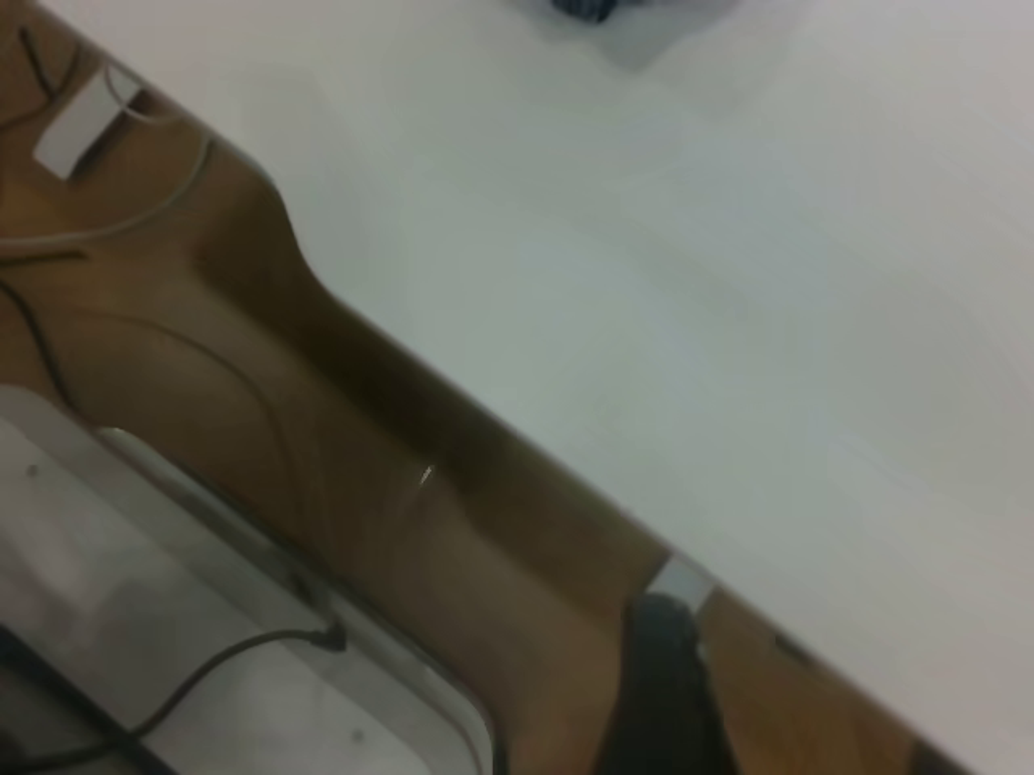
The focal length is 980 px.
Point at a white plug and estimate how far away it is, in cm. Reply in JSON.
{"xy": [75, 131], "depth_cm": 127.1}
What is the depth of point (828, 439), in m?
0.38
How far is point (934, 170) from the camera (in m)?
0.40
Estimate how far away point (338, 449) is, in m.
1.20
